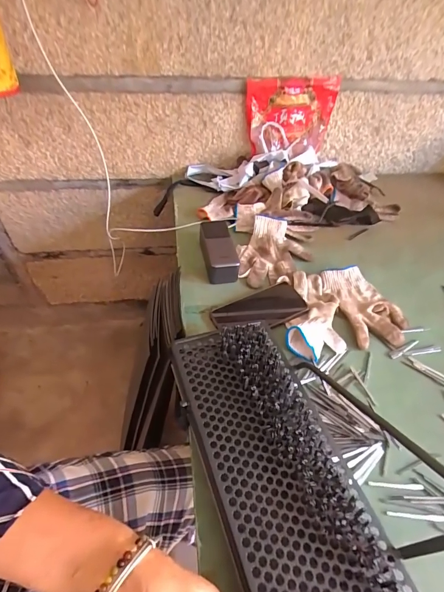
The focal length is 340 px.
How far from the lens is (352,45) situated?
0.723m

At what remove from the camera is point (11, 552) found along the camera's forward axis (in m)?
0.266

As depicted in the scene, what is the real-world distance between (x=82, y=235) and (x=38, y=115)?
33.9cm

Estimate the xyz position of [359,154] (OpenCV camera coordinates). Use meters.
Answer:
(0.365, -0.376, 0.911)

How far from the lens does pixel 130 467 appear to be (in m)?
0.481

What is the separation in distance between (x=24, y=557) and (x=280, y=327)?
0.428 m

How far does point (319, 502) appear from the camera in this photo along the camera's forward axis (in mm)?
345

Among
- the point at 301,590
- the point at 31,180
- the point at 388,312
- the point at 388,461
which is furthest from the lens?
the point at 31,180

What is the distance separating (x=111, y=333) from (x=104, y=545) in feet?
3.590

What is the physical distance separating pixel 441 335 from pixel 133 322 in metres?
1.019

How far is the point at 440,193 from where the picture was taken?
90.0cm

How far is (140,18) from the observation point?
2.516 ft

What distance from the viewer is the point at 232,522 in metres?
0.335

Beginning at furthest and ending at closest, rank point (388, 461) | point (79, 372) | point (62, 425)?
point (79, 372) > point (62, 425) > point (388, 461)

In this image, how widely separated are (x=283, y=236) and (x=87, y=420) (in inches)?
33.06

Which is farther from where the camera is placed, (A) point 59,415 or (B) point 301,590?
(A) point 59,415

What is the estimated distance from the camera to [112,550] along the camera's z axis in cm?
26.4

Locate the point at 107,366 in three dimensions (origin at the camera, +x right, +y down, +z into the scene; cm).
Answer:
(-40.7, 25.1, 122.0)

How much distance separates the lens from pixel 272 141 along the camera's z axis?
82.1cm

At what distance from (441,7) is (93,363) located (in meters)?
1.326

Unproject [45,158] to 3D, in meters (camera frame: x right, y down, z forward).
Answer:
(-0.429, -0.333, 0.835)

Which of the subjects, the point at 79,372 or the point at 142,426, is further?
the point at 79,372

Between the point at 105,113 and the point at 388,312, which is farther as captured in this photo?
the point at 105,113
